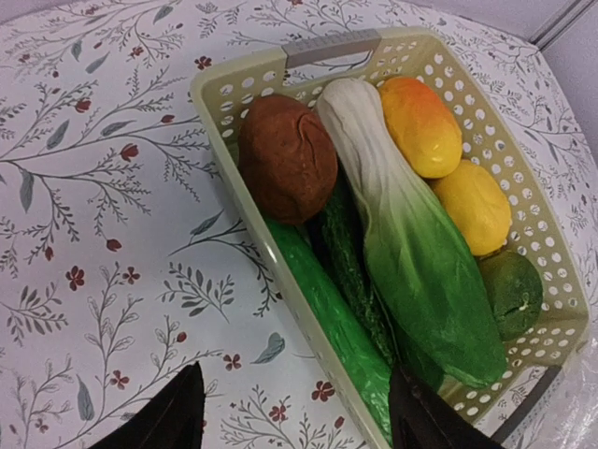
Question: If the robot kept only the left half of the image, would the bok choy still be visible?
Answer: no

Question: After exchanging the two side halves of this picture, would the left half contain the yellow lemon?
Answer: yes

